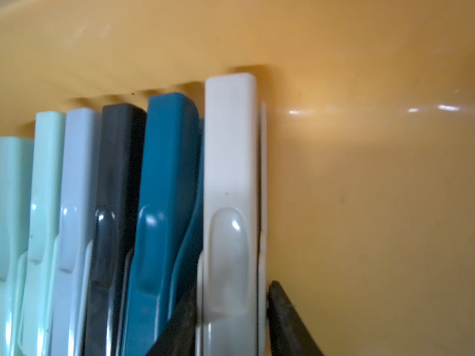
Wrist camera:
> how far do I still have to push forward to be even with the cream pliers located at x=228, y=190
6 mm
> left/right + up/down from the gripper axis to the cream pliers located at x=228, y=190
Left 3 mm / up 50 mm
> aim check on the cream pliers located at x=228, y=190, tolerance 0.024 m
No
